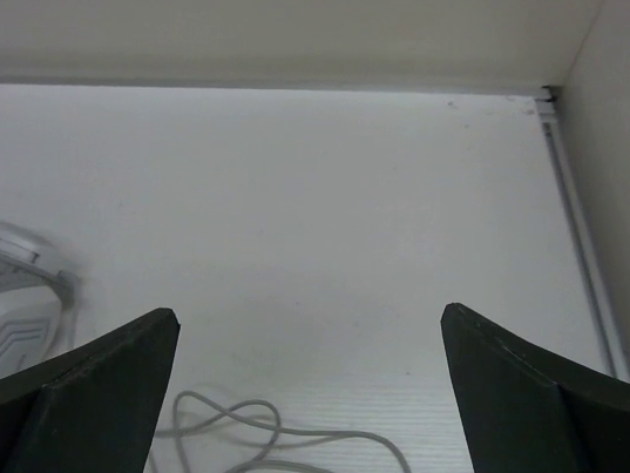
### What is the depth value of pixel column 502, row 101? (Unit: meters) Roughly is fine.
0.61 meters

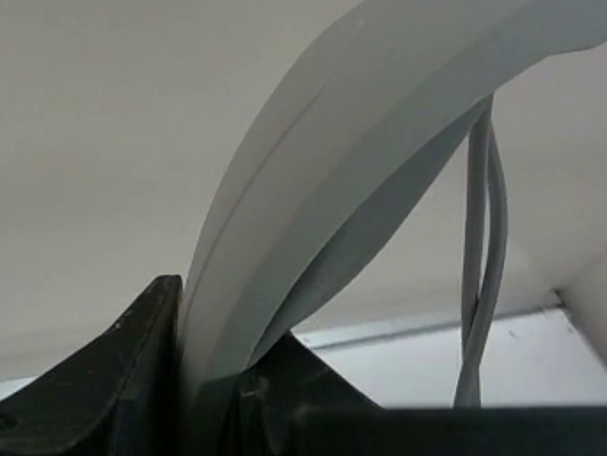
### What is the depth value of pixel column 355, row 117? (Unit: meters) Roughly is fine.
0.08 meters

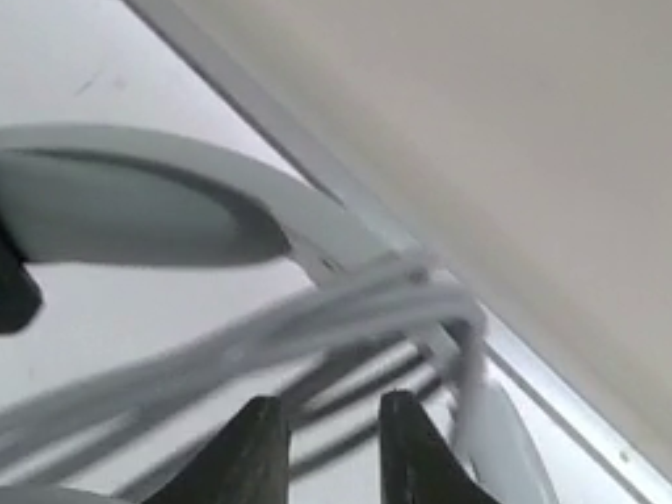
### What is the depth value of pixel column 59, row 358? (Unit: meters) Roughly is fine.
0.56 meters

